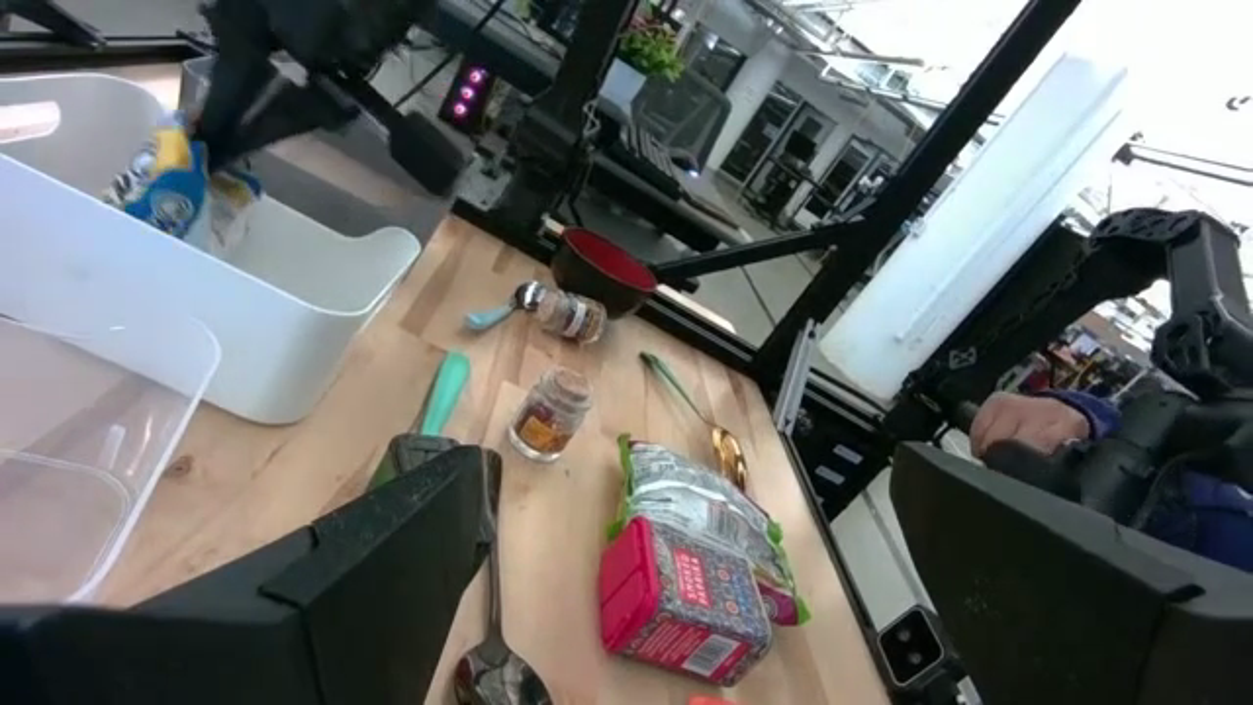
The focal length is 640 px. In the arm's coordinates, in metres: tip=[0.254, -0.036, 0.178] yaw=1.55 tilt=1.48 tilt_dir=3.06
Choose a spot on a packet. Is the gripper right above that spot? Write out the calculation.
Packet: at (173, 173)
Going straight down, the gripper lands: below the image
Offset right in the image ~ -0.204 m
Offset up in the image ~ 0.221 m
Image right, in the arm's axes = (cos(yaw), sin(yaw)) = (cos(1.55), sin(1.55)) = (0.021, 1.000)
Image up, in the arm's axes = (-sin(yaw), cos(yaw)) = (-1.000, 0.021)
Move = offset right * image right + offset up * image up = -0.204 * (0.021, 1.000) + 0.221 * (-1.000, 0.021) = (-0.225, -0.199) m
Goal = tip + move = (0.254, -0.036) + (-0.225, -0.199) = (0.029, -0.235) m
Distance to move = sqrt((-0.225)**2 + (-0.199)**2) = 0.300 m
Lined up (within 0.02 m)? 0.300 >= 0.02, so no
